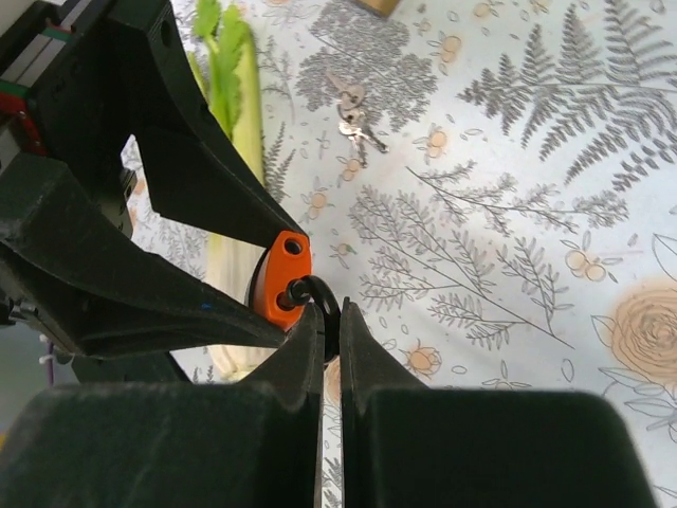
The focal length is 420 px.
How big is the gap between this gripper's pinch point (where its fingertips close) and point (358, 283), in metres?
0.128

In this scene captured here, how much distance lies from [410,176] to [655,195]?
126mm

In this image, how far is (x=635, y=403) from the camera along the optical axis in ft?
0.612

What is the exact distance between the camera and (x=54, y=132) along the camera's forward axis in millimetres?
110

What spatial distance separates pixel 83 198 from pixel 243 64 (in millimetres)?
280

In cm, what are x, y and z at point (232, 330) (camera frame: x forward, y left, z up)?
(16.6, 4.3, -2.9)

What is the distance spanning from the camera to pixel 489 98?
238 mm

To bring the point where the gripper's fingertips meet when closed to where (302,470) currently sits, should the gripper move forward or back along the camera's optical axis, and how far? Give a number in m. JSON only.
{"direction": "back", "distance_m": 0.091}

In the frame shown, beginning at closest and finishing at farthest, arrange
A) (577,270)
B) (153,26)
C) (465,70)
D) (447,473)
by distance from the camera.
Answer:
(447,473), (153,26), (577,270), (465,70)

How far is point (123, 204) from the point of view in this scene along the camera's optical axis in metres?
0.168

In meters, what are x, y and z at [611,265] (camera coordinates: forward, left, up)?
(0.197, -0.131, -0.003)

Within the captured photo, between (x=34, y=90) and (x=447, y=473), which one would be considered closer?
(x=447, y=473)

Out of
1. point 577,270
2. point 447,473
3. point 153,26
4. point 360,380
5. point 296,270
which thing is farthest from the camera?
point 577,270

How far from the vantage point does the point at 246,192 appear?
17.5 cm

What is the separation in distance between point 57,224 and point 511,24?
249mm

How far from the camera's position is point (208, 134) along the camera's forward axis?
159 mm

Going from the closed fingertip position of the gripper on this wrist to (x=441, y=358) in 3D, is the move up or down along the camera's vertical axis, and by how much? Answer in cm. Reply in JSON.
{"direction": "down", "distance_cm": 3.8}

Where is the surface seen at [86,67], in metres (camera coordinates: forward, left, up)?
(0.117, 0.072, 0.055)

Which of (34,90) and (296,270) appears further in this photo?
(296,270)

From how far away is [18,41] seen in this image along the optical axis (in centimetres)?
10.6

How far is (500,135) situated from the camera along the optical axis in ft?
0.761

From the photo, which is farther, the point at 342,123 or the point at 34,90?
the point at 342,123

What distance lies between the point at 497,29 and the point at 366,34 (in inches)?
3.68

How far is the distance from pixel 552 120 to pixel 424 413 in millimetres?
229

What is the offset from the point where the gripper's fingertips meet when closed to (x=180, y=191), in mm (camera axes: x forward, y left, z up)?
(32, 68, 49)

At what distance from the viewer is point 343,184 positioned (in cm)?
29.1
